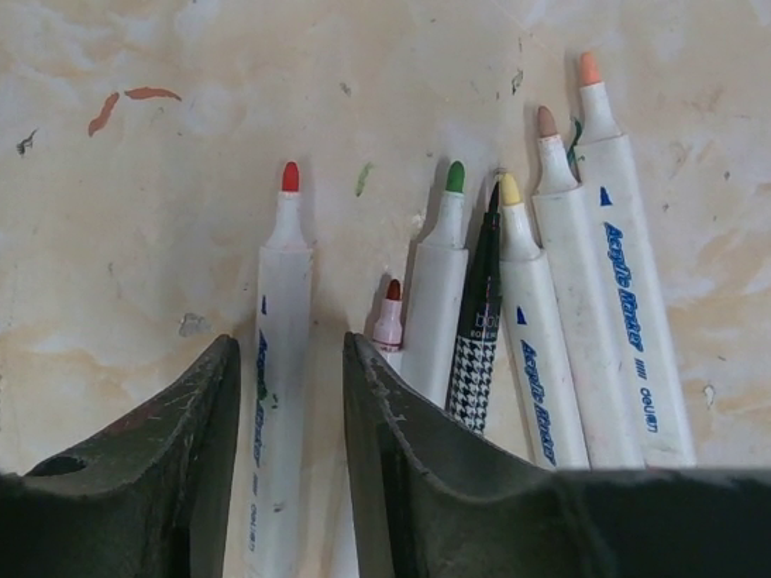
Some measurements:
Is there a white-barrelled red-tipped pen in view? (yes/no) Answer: yes
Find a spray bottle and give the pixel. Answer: spray bottle not found
